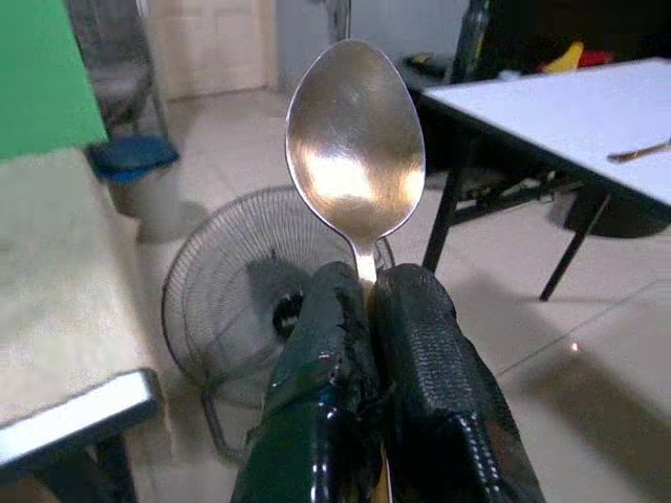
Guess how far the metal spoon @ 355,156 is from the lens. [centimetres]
around 11.7 centimetres
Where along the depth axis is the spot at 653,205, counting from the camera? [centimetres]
around 39.4 centimetres
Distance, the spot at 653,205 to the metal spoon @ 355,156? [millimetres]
around 400 millimetres
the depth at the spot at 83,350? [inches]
around 10.5 inches
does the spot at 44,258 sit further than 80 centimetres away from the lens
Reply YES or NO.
NO
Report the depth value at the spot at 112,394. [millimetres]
around 254 millimetres
